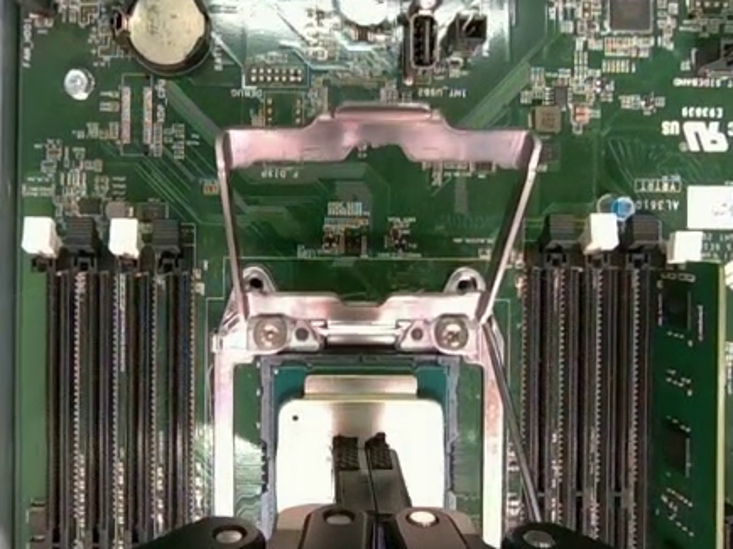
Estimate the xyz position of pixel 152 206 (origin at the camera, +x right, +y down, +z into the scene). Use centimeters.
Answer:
(-5.7, -1.8, 17.6)

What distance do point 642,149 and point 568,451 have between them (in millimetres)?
84

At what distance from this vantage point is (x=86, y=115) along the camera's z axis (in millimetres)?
173

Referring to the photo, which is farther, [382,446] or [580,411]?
[580,411]

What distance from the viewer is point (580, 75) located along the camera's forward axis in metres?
0.183

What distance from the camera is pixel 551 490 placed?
186 mm

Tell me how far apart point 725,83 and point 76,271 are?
181mm

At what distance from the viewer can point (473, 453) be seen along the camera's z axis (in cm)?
18.4

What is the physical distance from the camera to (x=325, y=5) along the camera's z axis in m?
0.177

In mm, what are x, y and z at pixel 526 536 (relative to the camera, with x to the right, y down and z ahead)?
(25, 42, 110)

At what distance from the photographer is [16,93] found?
0.563 ft

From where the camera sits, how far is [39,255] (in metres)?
0.161

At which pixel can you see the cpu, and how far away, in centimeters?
[355, 418], 17.2 centimeters

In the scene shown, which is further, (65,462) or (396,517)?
(65,462)

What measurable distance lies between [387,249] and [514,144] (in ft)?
0.193

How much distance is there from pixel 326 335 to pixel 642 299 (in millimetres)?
84

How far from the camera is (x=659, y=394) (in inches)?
7.04

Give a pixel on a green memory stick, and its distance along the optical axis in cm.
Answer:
(681, 414), 17.0 cm

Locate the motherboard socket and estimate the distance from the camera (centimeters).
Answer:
[269,448], 17.7 centimeters
